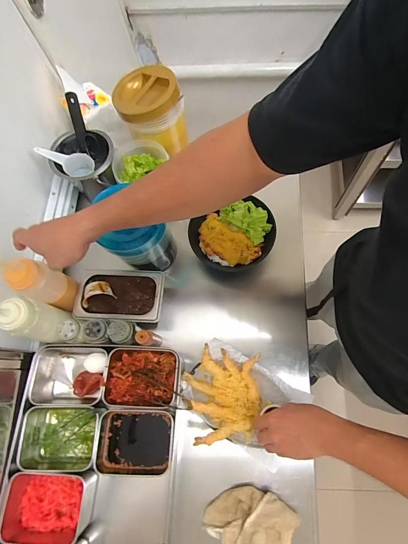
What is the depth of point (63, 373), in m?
0.535
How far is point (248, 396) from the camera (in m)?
0.508
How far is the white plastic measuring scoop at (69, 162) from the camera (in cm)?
62.4
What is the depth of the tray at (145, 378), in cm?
56.1
